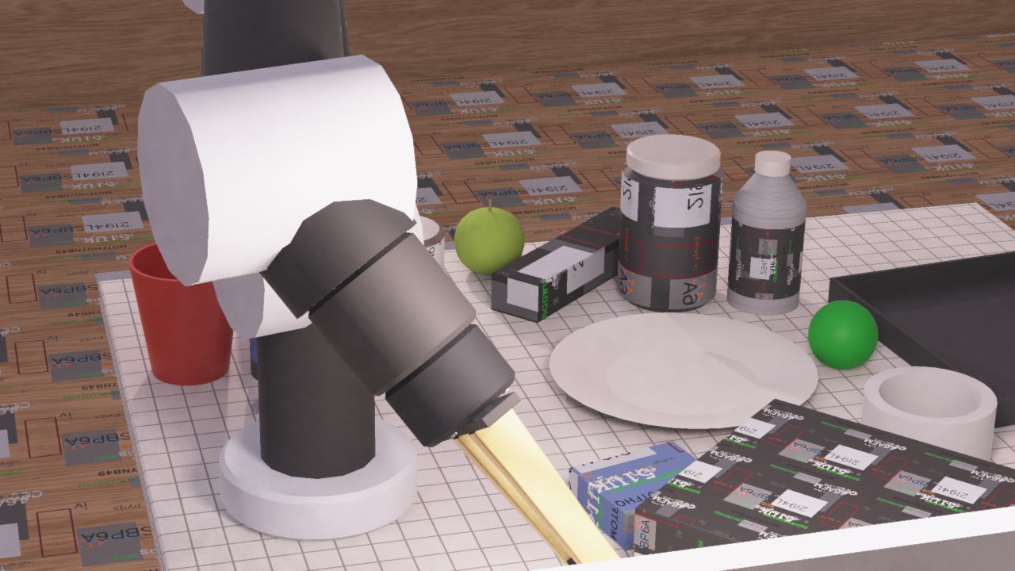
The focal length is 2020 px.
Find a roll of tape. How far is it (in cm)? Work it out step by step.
Location: (934, 402)
Edge pixels: (865, 385), (994, 423)
Size in the image = sqrt((994 - 865)^2 + (423 - 385)^2) = 134 px
True size ≈ 9.8 cm
Depth = focal length * true size / size in the image = 2020 * 9.8 / 134 = 147.7 cm
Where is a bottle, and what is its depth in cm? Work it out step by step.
Location: (767, 239)
Edge pixels: (762, 315), (773, 150)
Size in the image = sqrt((773 - 762)^2 + (315 - 150)^2) = 165 px
True size ≈ 14.3 cm
Depth = focal length * true size / size in the image = 2020 * 14.3 / 165 = 175.1 cm
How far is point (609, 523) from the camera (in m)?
1.395
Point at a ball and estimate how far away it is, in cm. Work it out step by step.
Location: (843, 335)
Edge pixels: (808, 335), (878, 335)
Size in the image = 878 - 808 = 70 px
True size ≈ 5.6 cm
Depth = focal length * true size / size in the image = 2020 * 5.6 / 70 = 161.6 cm
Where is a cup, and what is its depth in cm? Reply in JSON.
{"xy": [179, 323], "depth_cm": 157.6}
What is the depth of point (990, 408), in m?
1.486
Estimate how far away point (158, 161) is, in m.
1.065
